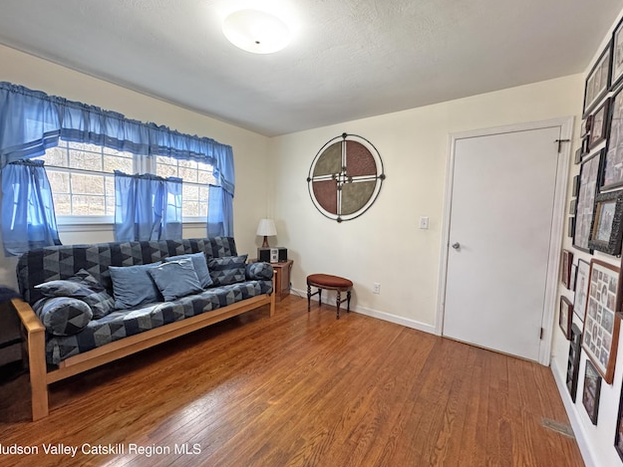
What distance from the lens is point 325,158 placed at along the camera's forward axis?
353cm

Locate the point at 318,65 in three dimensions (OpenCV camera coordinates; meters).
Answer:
(0.05, -1.30, 2.06)

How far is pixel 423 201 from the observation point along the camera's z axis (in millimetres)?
2824

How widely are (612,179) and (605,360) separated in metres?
0.88

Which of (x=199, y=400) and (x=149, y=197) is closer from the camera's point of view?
(x=199, y=400)

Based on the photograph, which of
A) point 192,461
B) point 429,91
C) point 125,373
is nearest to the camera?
point 192,461

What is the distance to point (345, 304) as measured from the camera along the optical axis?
347cm

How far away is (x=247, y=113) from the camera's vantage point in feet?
10.2

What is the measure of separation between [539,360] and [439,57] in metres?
2.57

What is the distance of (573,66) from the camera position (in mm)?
1980

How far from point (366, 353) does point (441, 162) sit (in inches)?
78.2

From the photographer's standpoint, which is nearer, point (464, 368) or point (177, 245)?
point (464, 368)

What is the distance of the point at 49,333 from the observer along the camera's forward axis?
5.18ft

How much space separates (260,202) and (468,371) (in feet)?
10.7

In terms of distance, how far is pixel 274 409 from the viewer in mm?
1654

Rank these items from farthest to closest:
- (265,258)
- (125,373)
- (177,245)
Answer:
1. (265,258)
2. (177,245)
3. (125,373)

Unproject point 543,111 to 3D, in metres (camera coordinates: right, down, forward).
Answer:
(1.91, -1.01, 2.20)

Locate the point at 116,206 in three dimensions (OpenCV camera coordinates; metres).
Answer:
(-1.89, -0.26, 2.57)

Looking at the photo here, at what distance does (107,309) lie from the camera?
2019mm

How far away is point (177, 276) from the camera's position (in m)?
2.47

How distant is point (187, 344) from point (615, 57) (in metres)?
3.56

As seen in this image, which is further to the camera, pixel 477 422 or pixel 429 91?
pixel 429 91

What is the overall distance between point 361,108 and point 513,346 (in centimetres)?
270
